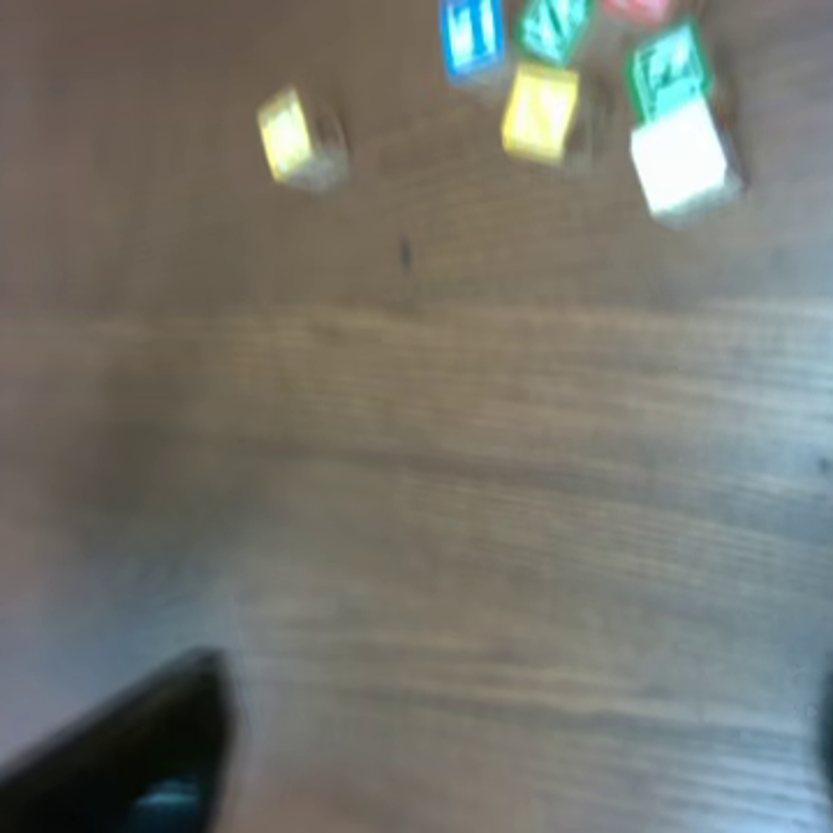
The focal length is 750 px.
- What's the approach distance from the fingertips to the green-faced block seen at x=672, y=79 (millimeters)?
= 230
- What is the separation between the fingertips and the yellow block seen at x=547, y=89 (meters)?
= 0.264
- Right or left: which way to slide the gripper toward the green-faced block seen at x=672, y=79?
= right
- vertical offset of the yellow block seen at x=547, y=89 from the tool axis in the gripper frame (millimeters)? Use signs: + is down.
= -65
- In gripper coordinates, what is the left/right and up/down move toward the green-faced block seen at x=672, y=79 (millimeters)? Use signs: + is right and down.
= [53, -69]
